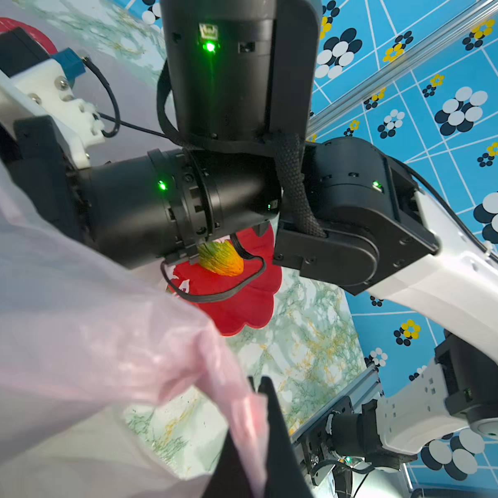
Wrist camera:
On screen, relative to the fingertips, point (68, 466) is lower.
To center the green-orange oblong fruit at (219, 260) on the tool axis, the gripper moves 1.9 in to the left and 5.2 in down.
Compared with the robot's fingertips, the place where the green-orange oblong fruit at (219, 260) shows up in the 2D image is higher.
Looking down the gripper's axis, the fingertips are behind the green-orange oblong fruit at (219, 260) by 11.4 in.
